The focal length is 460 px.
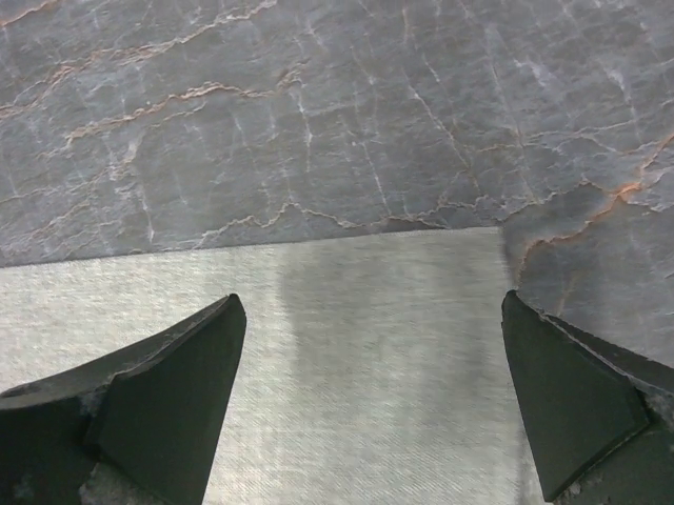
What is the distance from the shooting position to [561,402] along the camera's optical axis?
98 mm

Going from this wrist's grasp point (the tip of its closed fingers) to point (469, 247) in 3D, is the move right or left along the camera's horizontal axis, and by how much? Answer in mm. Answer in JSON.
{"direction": "right", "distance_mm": 36}

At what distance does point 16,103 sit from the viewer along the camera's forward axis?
0.708 feet

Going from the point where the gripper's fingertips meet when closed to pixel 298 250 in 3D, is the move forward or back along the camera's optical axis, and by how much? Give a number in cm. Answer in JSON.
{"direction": "forward", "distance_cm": 2.8}

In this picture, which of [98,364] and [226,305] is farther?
[226,305]

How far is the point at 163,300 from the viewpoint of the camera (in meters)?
0.193

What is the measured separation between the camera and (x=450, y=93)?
0.163 metres

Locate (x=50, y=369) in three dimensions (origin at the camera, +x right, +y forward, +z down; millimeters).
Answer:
(-123, 207, 51)

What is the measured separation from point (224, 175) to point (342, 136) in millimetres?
50

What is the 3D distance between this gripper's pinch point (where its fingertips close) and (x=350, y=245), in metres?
0.031

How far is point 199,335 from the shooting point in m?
0.114

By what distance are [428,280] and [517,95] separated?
0.241 ft

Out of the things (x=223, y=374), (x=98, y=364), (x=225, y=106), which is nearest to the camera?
(x=98, y=364)

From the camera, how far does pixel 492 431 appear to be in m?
0.156

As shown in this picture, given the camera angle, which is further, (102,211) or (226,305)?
(102,211)

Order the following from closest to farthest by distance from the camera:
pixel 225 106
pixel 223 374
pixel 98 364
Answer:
1. pixel 98 364
2. pixel 223 374
3. pixel 225 106

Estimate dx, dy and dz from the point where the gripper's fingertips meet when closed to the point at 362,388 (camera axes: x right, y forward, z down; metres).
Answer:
(-0.002, 0.020, 0.033)

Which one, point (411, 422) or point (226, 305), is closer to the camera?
point (226, 305)

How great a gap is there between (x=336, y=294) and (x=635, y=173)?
113 millimetres

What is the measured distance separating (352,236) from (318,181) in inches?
0.99

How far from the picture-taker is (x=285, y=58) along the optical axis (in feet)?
0.594

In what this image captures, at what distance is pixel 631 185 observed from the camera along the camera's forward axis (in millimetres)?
146

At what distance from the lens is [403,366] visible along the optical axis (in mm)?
165

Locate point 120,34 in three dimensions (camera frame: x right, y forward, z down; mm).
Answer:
(-92, 202, -93)

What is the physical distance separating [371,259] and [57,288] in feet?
0.456

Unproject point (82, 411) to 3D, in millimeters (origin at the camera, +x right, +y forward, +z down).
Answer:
(-38, 71, 24)
